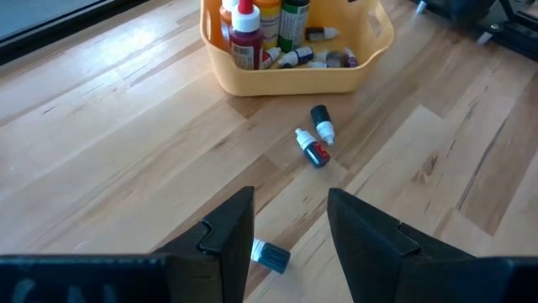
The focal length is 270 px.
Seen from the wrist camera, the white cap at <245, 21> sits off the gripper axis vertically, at 3.4in up.
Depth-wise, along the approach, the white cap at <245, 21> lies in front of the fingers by 7.7in.
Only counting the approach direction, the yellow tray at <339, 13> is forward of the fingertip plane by 12.8in.
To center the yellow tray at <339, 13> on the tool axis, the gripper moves 3.3in right and 4.3in up.
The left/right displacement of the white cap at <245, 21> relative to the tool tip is 1.4in left.
